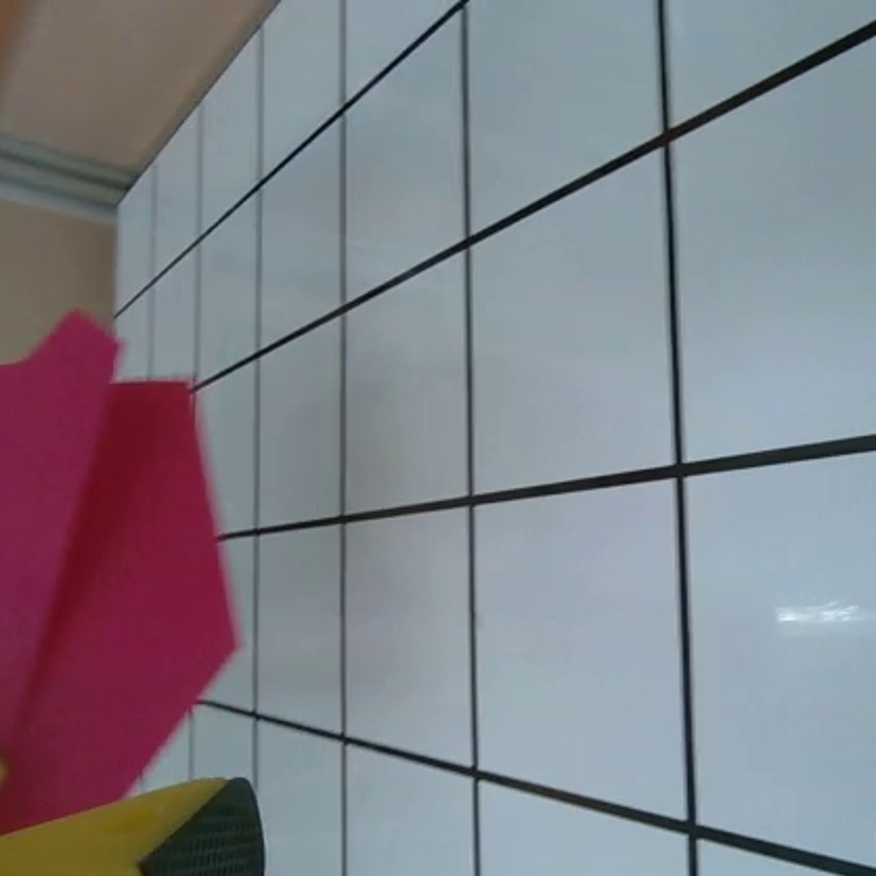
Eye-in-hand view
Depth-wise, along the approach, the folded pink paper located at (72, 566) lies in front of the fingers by 0.145 m.
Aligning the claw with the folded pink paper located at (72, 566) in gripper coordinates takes 0.147 m left and 0.053 m down.
